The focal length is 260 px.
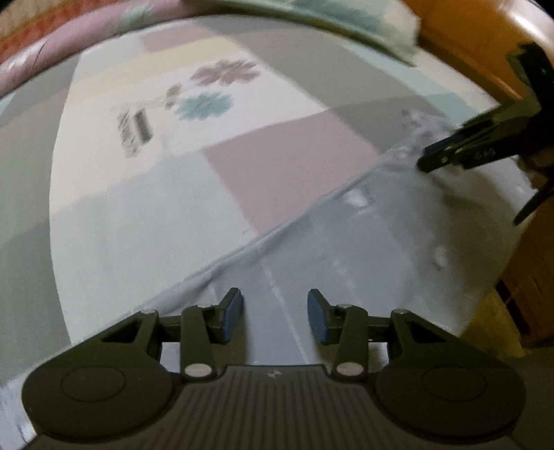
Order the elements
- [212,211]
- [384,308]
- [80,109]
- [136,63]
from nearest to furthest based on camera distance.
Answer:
1. [384,308]
2. [212,211]
3. [80,109]
4. [136,63]

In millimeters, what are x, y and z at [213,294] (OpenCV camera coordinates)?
(-39, 41, 161)

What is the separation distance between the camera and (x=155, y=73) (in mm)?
337

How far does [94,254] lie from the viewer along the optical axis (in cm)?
17.0

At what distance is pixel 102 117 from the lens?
0.879 feet

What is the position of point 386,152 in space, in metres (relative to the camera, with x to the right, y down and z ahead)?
(0.129, -0.089, 0.263)

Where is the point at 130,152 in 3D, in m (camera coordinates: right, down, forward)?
(-0.150, -0.082, 0.233)

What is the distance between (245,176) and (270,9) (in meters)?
0.652

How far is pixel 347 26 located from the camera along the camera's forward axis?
1.574ft

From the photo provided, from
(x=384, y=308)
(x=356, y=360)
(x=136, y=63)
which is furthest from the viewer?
(x=136, y=63)

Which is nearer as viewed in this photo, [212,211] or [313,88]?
[212,211]

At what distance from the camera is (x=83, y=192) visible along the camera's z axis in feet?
0.658

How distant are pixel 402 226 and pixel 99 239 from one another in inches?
10.11

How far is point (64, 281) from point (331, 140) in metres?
0.292

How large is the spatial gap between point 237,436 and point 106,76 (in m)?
0.537

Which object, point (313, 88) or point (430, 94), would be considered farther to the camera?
point (430, 94)

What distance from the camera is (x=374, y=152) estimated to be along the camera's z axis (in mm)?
262

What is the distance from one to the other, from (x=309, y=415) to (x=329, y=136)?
27.1 centimetres

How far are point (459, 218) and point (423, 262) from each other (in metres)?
0.089

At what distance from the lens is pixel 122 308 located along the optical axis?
151mm

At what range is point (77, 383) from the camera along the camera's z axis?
4.3 centimetres

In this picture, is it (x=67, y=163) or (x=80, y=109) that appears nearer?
(x=67, y=163)

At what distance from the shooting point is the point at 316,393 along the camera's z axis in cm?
5.2
